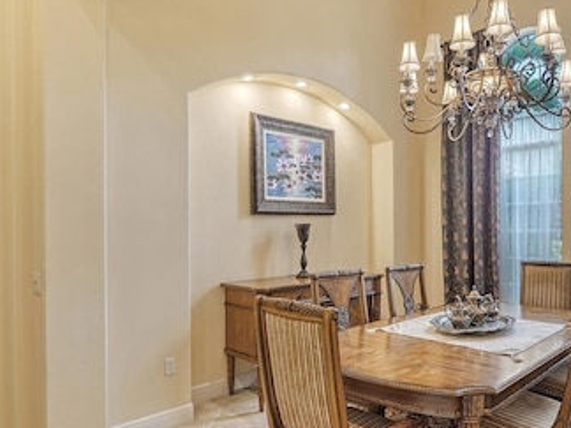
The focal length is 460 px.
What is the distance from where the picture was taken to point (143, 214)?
10.8 ft

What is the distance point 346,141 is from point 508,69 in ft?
8.06

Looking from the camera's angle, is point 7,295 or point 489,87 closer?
point 489,87

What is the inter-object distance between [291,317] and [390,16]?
14.1 feet

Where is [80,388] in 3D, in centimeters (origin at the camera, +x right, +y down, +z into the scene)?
(-116, 102, 291)

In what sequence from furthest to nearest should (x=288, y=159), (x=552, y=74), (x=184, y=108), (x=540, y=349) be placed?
(x=288, y=159), (x=184, y=108), (x=552, y=74), (x=540, y=349)

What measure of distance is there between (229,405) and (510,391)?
7.79 ft

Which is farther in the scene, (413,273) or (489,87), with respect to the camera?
(413,273)

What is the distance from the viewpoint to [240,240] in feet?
13.4

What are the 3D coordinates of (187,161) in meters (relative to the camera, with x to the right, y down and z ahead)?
(-0.67, -0.38, 3.51)

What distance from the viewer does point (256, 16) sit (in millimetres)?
3893

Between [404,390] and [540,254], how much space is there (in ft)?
10.0

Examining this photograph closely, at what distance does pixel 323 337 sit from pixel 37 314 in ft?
6.60

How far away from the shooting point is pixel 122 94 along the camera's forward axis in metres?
3.21

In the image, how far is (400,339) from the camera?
243 cm

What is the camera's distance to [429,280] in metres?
5.02

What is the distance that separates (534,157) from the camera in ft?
13.6

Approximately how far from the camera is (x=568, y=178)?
3.81 m

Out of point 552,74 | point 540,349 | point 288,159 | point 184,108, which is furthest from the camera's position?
point 288,159

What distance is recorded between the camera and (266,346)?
1.88 meters

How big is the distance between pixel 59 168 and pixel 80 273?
0.61 metres

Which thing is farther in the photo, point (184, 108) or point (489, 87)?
point (184, 108)

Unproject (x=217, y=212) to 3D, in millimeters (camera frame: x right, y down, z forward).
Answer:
(-519, -10, 3952)
